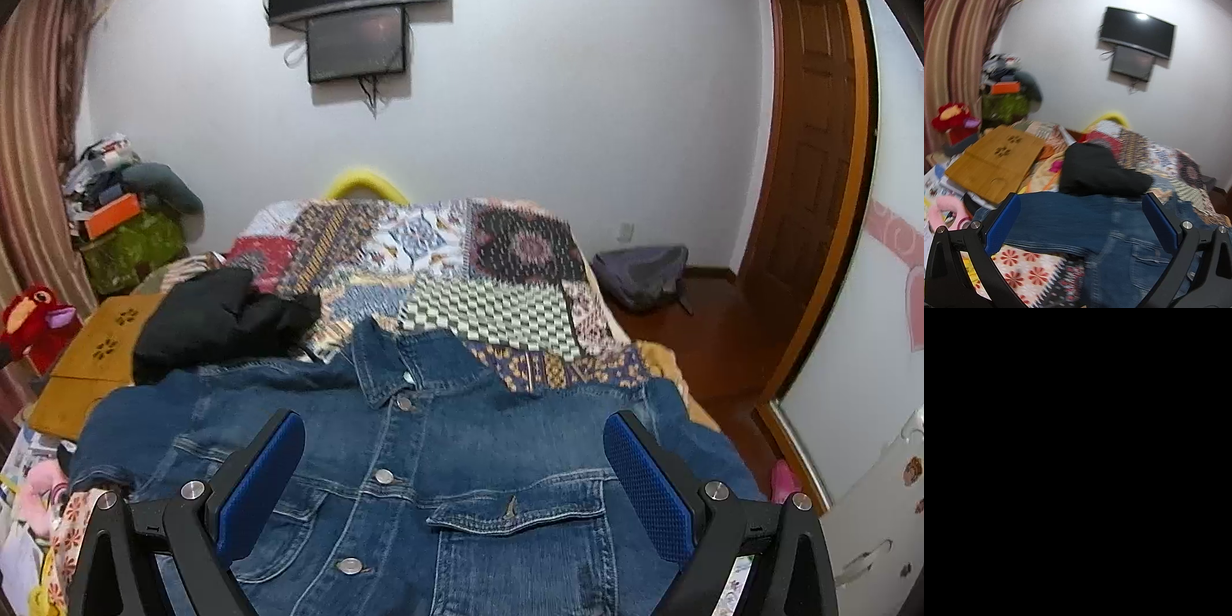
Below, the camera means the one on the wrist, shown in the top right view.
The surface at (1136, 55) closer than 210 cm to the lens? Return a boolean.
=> True
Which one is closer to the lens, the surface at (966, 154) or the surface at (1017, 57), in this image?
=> Of the surface at (1017, 57) and the surface at (966, 154), the one nearer the lens is the surface at (966, 154).
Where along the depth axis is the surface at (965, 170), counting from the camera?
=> The estimated depth of the surface at (965, 170) from the camera is 45.3 cm.
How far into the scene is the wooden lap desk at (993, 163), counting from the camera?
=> The depth of the wooden lap desk at (993, 163) is 54.0 cm.
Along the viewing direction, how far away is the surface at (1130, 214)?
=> The range from the camera to the surface at (1130, 214) is 33.9 cm.
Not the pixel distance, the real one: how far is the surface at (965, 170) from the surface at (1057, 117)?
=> Taking depth into account, the surface at (965, 170) and the surface at (1057, 117) are 131.1 cm apart.
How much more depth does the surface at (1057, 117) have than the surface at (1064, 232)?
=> Relative to the surface at (1064, 232), the surface at (1057, 117) is further back by 138.4 cm.
